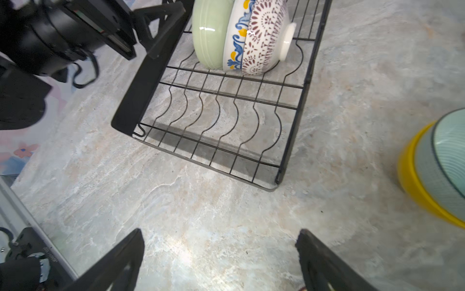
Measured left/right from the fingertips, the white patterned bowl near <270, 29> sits 0.06 meters right.
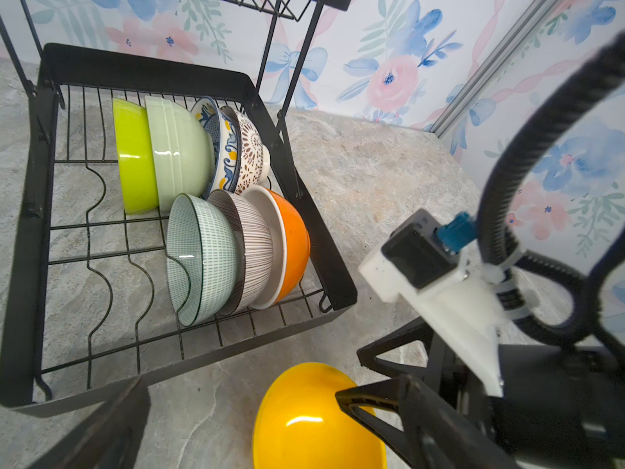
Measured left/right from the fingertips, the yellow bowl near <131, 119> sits 0.13 meters left.
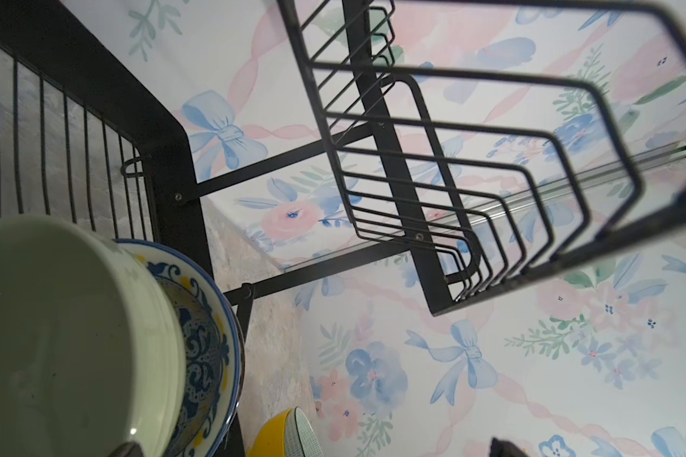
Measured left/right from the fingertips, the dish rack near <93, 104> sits 0.17 meters left.
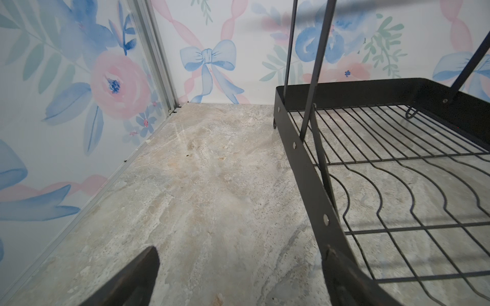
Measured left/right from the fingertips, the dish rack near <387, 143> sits 0.23 meters right.
